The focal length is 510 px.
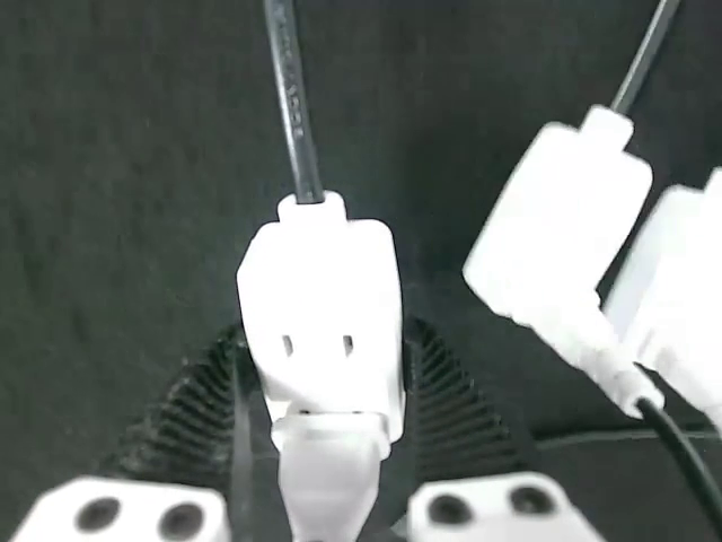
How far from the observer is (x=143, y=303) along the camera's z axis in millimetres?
166

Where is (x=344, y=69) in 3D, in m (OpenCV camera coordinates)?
(-0.003, -0.053, 0.140)

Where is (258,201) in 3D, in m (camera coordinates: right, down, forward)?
(-0.029, -0.019, 0.154)

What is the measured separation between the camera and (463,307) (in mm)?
165

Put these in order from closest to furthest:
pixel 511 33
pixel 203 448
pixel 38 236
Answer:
pixel 203 448
pixel 511 33
pixel 38 236

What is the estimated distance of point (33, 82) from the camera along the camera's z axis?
143 mm

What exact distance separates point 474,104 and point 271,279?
0.079 m

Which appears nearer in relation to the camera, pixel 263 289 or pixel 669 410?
pixel 263 289

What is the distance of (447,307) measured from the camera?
0.540 ft

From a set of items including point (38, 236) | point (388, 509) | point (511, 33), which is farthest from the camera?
point (388, 509)

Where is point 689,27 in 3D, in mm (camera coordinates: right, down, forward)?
(88, -62, 134)

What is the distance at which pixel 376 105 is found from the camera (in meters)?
0.143

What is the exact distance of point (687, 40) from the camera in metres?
0.135

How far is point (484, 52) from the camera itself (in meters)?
0.138

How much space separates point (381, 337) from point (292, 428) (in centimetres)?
3.1

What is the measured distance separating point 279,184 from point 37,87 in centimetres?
7.1

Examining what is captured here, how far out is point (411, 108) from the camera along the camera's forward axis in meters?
0.143

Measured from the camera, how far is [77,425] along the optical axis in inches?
7.23

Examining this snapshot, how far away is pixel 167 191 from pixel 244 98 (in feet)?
0.119

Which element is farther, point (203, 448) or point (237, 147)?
point (237, 147)

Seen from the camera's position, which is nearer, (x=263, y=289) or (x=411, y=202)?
(x=263, y=289)

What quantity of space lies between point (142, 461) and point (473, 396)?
0.060 m

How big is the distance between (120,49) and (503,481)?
14.0 cm
